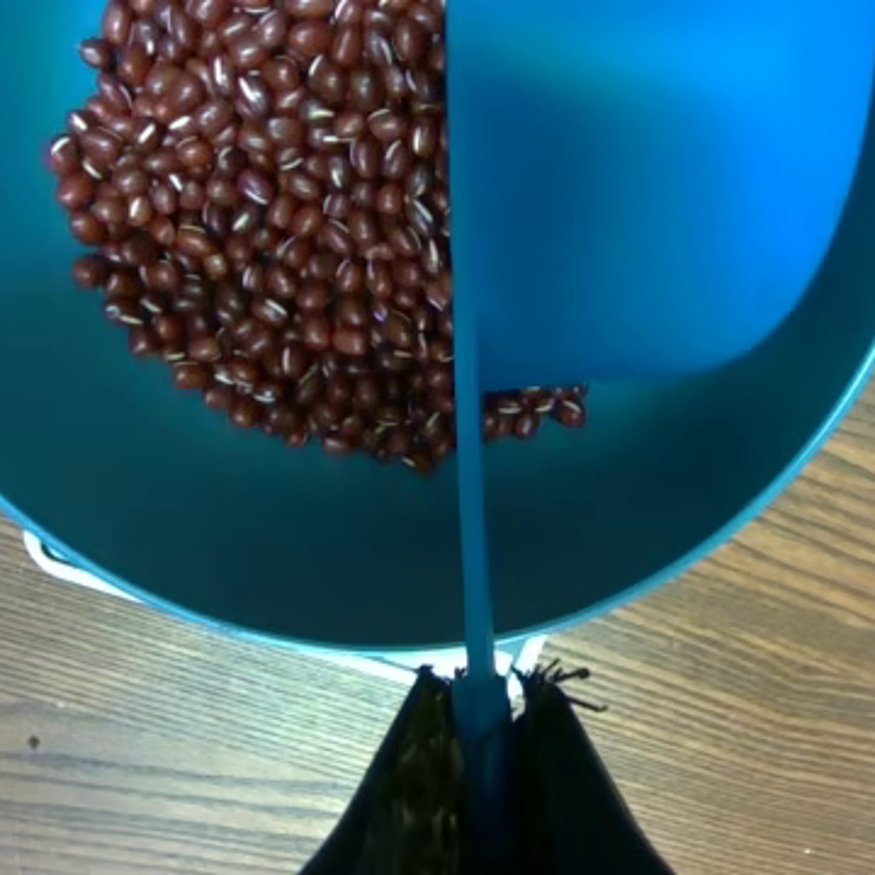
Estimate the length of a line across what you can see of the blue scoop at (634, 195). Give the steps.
Real size ≈ 7.0 cm
Opposite edges: (453, 195), (844, 195)
Size in pixels = 844 - 453 = 391 px
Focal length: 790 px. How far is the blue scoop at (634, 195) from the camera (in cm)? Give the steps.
Depth = focal length · real size / size in pixels = 790 · 7.0 / 391 = 14.1 cm
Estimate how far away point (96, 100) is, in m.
0.157
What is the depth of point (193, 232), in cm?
16.3
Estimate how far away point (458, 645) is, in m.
0.132
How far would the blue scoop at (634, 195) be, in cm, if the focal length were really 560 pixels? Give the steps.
Depth = focal length · real size / size in pixels = 560 · 7.0 / 391 = 10.0 cm
